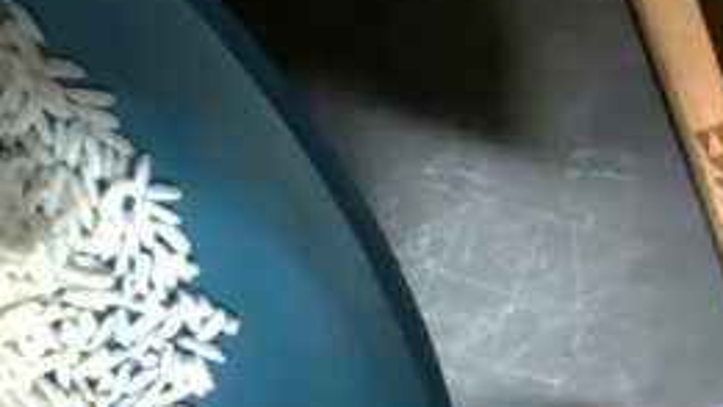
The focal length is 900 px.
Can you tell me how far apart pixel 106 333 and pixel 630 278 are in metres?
0.08

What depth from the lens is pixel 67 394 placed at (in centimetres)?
13.3

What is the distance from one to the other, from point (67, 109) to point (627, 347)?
3.53 inches

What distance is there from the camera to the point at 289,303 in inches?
4.72

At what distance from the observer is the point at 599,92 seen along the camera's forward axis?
4.87 inches

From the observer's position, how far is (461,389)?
0.464 feet

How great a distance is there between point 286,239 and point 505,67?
0.04 m

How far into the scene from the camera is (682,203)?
0.13 meters

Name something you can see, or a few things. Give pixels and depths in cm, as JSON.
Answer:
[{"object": "brown tray", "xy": [577, 228], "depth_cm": 13.2}]

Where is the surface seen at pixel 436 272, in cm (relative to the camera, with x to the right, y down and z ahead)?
(1.1, 1.0, 13.3)

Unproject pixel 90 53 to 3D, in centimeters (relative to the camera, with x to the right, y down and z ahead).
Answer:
(-3.4, -1.9, 11.2)

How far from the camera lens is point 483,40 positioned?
120 millimetres

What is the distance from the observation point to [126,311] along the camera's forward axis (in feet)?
0.42

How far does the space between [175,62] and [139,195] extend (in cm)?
2.3

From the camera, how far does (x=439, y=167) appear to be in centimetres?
12.7
